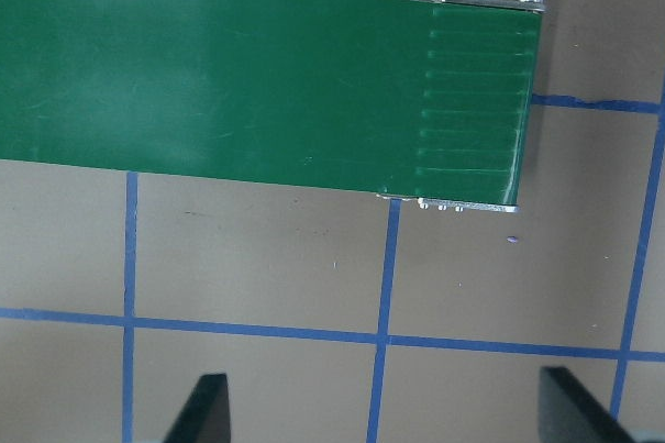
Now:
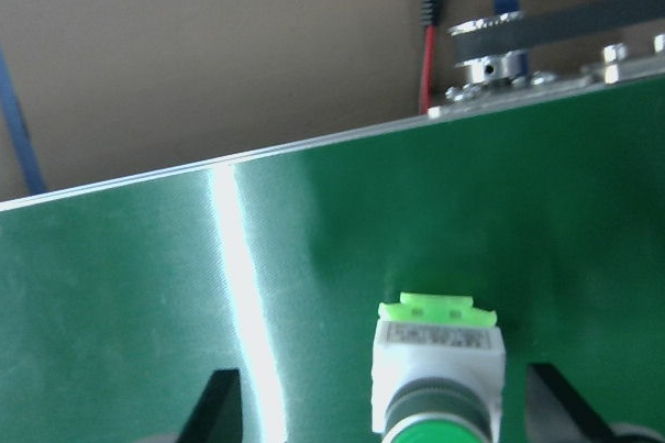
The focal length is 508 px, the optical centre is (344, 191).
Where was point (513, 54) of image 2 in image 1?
out of view
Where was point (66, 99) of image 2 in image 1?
out of view
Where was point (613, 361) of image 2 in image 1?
[419, 123]
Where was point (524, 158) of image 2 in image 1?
[405, 24]
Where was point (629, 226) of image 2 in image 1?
[438, 64]
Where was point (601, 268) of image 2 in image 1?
[424, 80]
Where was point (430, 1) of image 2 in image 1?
out of view
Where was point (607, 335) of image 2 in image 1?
[419, 111]
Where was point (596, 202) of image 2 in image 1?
[428, 50]
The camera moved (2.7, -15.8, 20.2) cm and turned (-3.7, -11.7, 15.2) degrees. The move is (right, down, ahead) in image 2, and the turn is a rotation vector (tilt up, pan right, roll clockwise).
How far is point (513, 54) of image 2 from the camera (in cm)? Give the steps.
In image 1: out of view, so can't triangulate
Depth ~ 17.7 cm
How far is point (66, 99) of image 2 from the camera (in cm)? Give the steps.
In image 1: out of view, so can't triangulate
Depth ~ 25.1 cm
